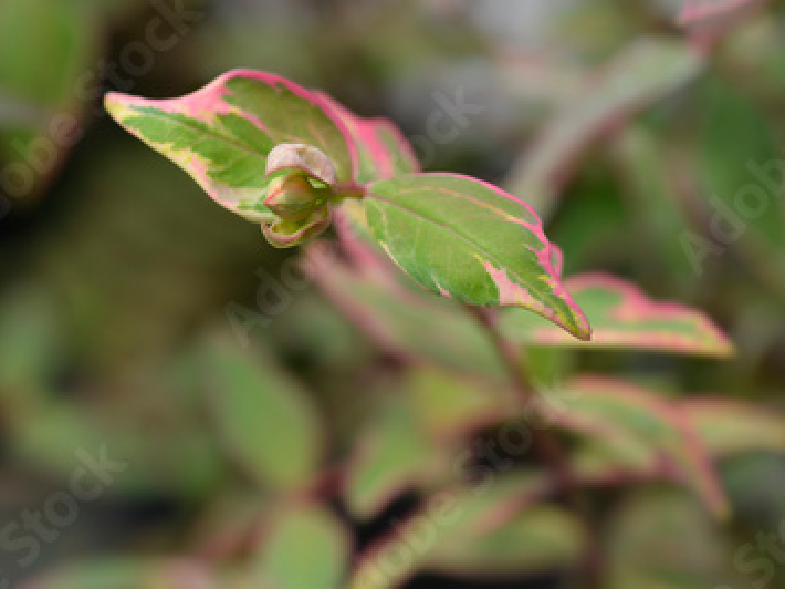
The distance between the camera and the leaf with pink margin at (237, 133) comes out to 217 millimetres.
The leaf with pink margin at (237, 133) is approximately 19 millimetres in width.
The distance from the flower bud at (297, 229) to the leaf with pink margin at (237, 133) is 17 millimetres.
